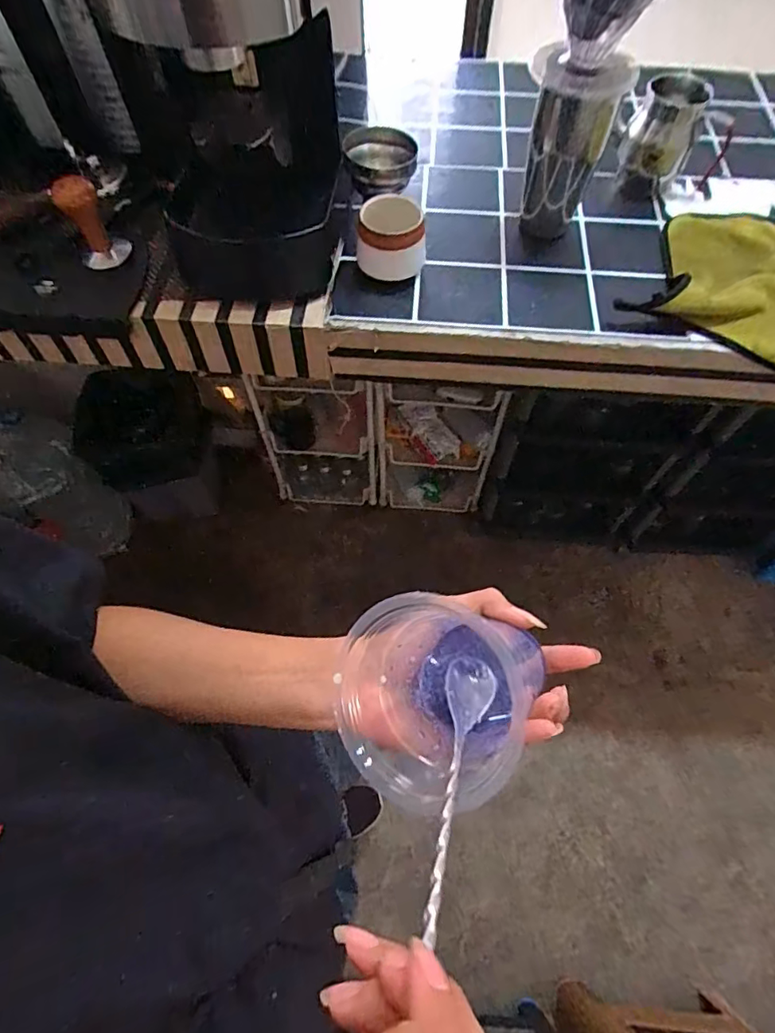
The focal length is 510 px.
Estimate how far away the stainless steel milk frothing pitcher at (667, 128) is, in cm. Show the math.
Edges: (662, 73), (662, 192)
Physical span ≈ 14.3 cm
Span in pixels = 192 - 73 = 119 px
Distance = focal length · physical span / span in pixels = 510 · 14.3 / 119 = 61.3 cm
